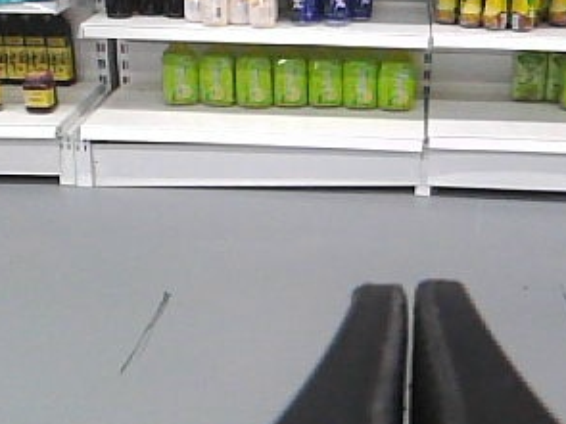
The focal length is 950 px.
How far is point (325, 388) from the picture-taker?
0.103 m

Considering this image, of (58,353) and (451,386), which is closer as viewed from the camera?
(451,386)

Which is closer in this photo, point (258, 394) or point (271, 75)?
point (258, 394)

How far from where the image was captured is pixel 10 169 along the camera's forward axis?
8.235ft

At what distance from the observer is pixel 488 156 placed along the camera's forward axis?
2344mm

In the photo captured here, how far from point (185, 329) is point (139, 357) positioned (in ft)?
0.369

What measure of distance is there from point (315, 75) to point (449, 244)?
0.599m

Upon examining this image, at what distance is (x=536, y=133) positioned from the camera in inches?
91.96

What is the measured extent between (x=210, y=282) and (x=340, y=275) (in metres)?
0.275

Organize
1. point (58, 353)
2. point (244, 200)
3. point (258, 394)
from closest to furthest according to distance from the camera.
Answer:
point (258, 394) < point (58, 353) < point (244, 200)

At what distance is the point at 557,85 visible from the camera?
2445 mm

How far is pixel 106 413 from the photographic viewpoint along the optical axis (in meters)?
1.722

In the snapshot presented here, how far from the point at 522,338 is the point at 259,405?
1.752 ft

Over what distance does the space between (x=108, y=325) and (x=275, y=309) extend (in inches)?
12.71

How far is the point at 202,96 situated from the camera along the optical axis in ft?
8.186

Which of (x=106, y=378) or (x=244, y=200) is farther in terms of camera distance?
(x=244, y=200)

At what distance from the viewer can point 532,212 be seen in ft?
7.575

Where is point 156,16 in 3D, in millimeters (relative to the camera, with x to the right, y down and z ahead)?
(-319, -494, 2420)

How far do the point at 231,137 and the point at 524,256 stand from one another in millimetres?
781

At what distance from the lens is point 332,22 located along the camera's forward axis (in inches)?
93.66

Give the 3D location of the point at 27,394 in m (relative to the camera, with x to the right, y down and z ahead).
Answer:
(-0.438, 0.313, 1.786)

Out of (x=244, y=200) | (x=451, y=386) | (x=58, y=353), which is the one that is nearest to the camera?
(x=451, y=386)

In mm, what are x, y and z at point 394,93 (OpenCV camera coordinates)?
(287, -309, 2457)
